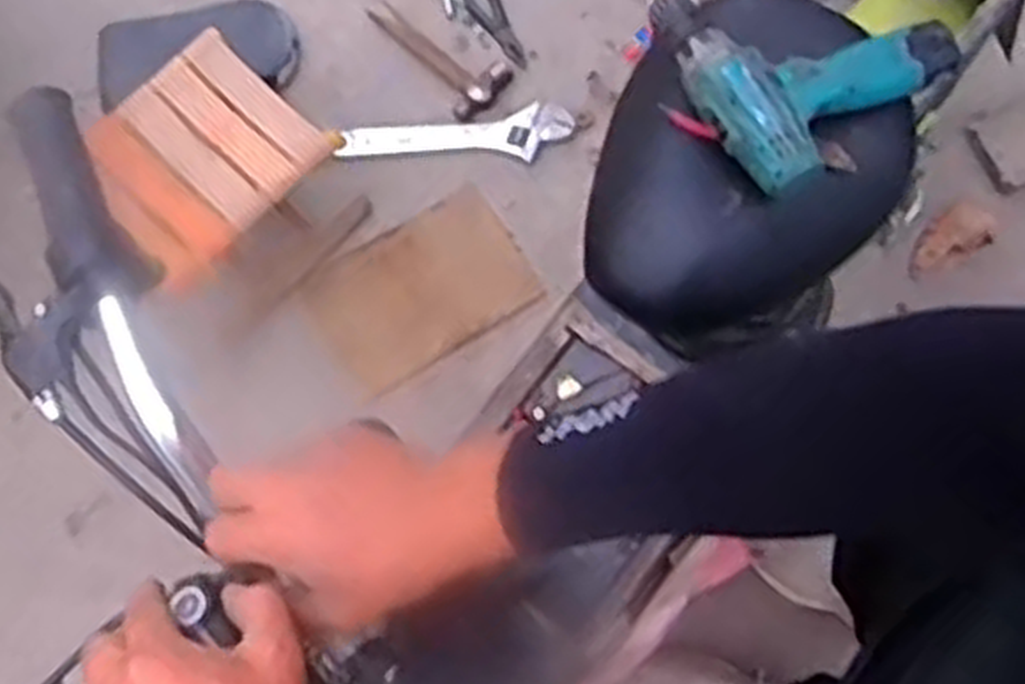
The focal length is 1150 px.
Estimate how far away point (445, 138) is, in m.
1.633
